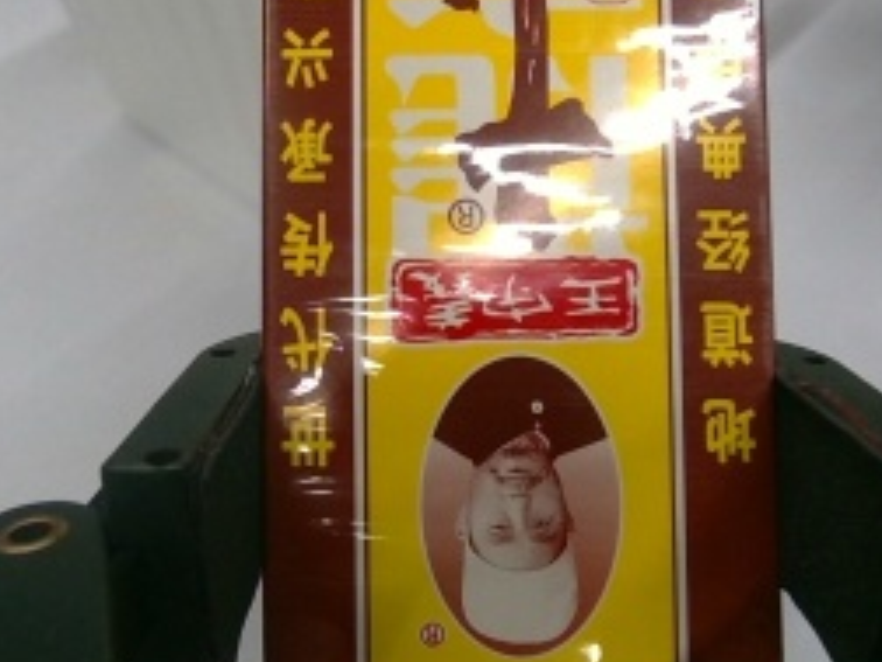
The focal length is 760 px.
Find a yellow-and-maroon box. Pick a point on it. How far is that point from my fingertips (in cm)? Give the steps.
Where the fingertips would meet: pixel (503, 387), depth ≈ 11.2 cm
Yellow-and-maroon box: pixel (519, 327), depth ≈ 7.8 cm
Ahead = object depth − fingertip depth = 7.8 − 11.2 = -3.4 cm
Right of the fingertips ≈ -0.2 cm
Down from the fingertips ≈ -0.8 cm
Total distance = √(ahead² + right² + down²) = √((-3.4)² + (-0.2)² + (-0.8)²) = 3.5 cm
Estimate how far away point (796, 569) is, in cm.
7.7
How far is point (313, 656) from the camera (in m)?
0.077
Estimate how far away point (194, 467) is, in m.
0.062
